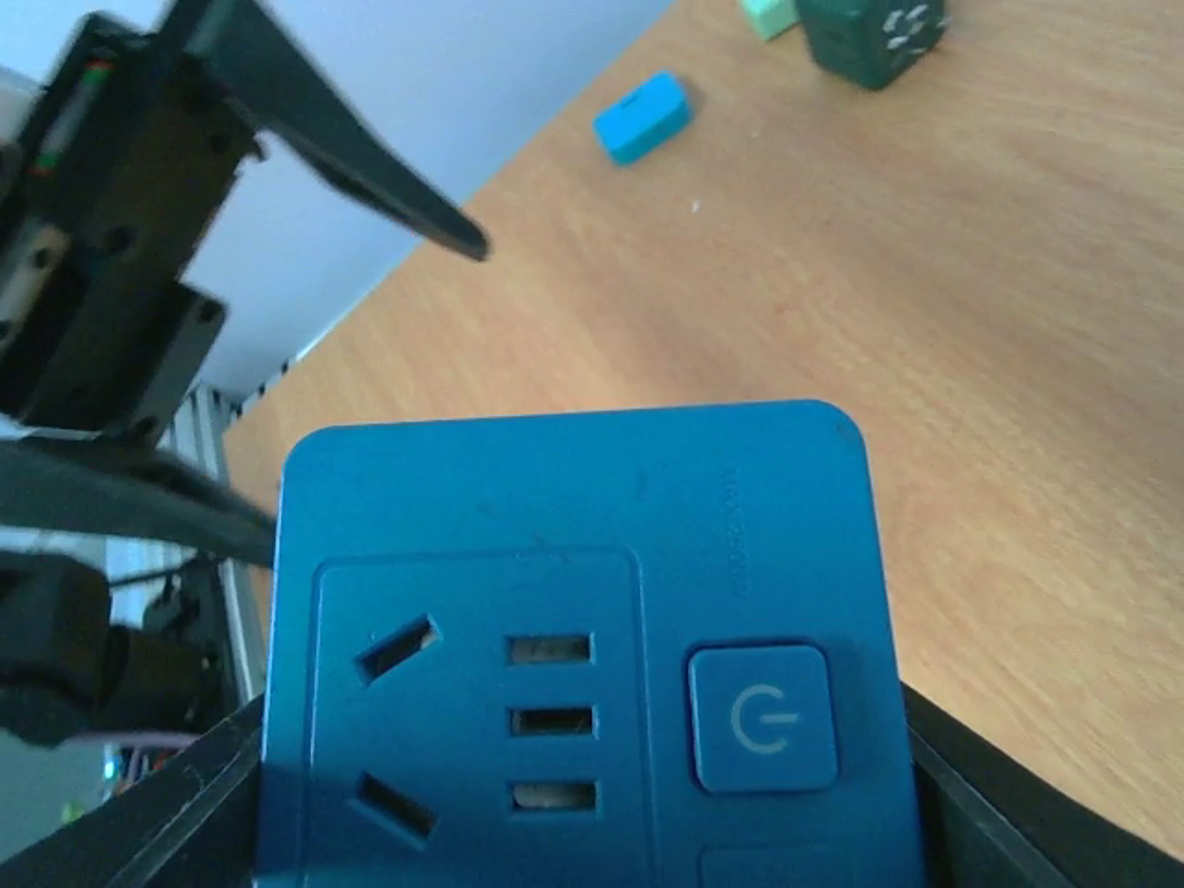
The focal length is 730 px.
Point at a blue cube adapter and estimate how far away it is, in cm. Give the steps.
Position in the image: (581, 648)
Endpoints: (272, 644), (892, 644)
Apparent size = 892 - 272 = 620 px
Actual size ≈ 5.8 cm
Distance = focal length · actual size / apparent size = 730 · 5.8 / 620 = 6.8 cm
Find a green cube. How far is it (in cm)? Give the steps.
Position in the image: (870, 41)
Endpoints: (809, 45), (935, 45)
Apparent size = 935 - 809 = 126 px
Actual size ≈ 6.9 cm
Distance = focal length · actual size / apparent size = 730 · 6.9 / 126 = 40.0 cm
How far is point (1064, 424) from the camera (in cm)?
28.6
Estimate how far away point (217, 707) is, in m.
0.45
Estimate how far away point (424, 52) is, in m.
0.58
